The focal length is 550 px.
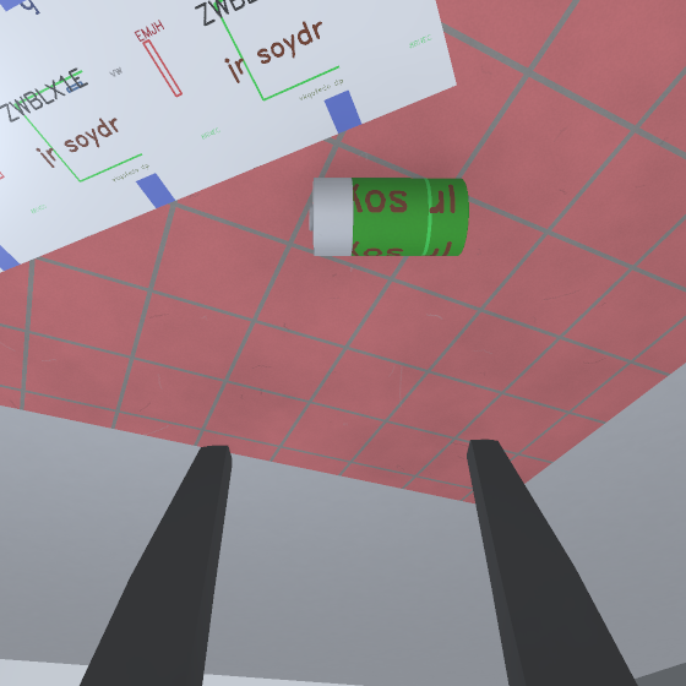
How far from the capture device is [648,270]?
22.5 cm

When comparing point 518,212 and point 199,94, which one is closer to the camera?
point 199,94

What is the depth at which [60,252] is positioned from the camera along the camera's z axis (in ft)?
0.686

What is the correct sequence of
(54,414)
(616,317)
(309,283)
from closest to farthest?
(309,283), (616,317), (54,414)

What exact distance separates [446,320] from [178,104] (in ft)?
0.446

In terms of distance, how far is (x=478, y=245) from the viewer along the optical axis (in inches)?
8.39

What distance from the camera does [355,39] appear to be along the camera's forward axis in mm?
159

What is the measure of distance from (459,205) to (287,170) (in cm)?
6.0

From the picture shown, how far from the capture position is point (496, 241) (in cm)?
21.2

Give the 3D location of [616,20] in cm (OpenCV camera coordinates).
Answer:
(7.8, -9.2, 15.7)

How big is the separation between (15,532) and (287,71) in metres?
2.655

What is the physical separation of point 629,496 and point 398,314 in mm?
2391

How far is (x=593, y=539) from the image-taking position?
252.9cm

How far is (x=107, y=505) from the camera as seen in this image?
214.6 centimetres

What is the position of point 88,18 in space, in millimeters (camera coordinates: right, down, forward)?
(-70, -90, 152)

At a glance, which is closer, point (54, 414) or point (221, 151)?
point (221, 151)

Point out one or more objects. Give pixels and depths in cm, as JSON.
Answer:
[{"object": "battery", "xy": [388, 216], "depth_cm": 17.4}]

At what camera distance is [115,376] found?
0.261 metres
